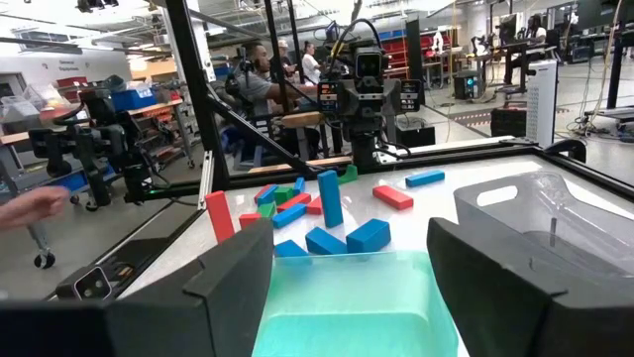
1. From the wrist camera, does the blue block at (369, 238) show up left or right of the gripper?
Right, judging by the image.
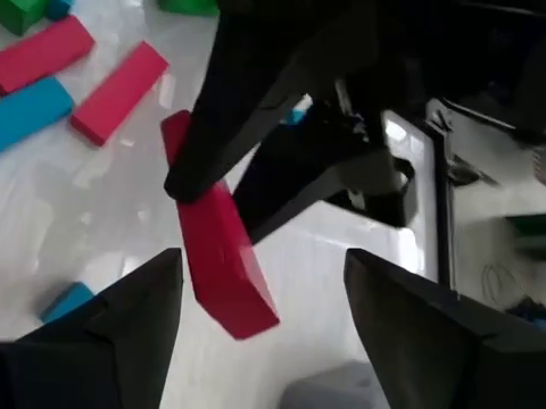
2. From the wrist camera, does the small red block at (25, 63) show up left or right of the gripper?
Left, judging by the image.
